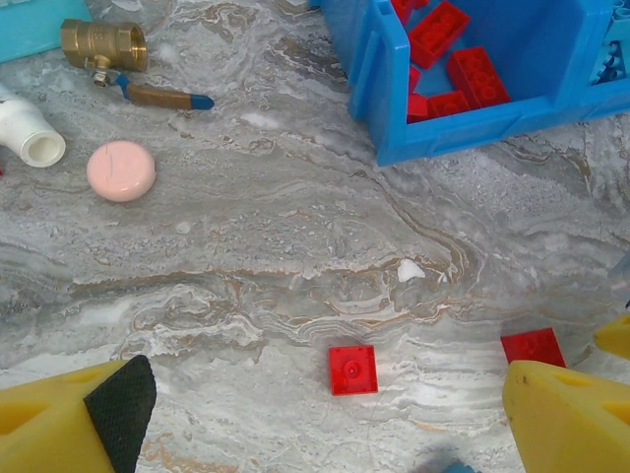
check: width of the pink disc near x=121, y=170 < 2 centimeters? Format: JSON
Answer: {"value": false}
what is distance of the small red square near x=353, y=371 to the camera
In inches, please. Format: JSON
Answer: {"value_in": 10.5}
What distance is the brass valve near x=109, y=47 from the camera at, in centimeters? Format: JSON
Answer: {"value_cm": 31.1}
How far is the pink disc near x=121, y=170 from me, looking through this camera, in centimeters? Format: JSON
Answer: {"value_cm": 29.0}
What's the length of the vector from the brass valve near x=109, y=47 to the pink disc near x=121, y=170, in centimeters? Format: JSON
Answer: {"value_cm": 10.8}
